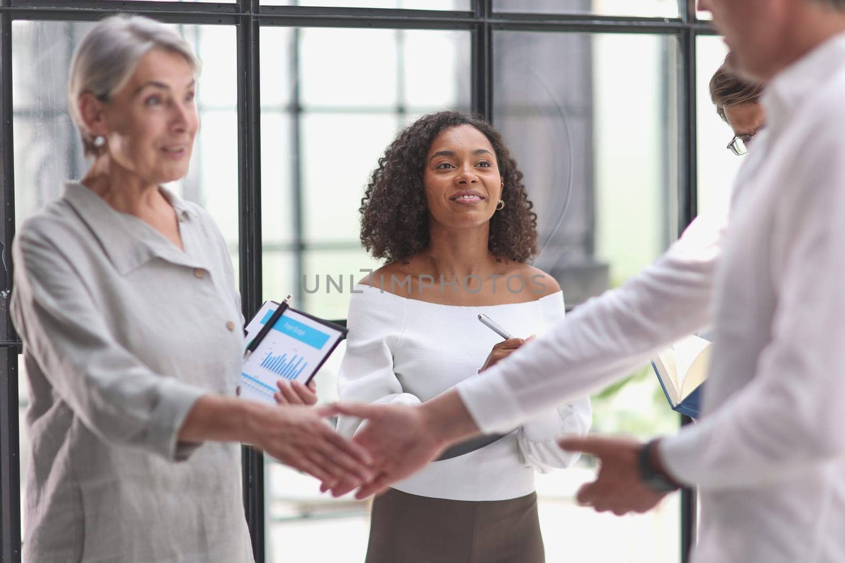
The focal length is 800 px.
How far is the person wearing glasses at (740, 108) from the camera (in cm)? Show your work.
Endpoints: (718, 68), (746, 152)
Actual span ≈ 26.7 cm
Span in the image = √((746 - 718)² + (152 - 68)²) = 89 px
Distance = focal length × actual span / span in the image = 800 × 26.7 / 89 = 240.0 cm
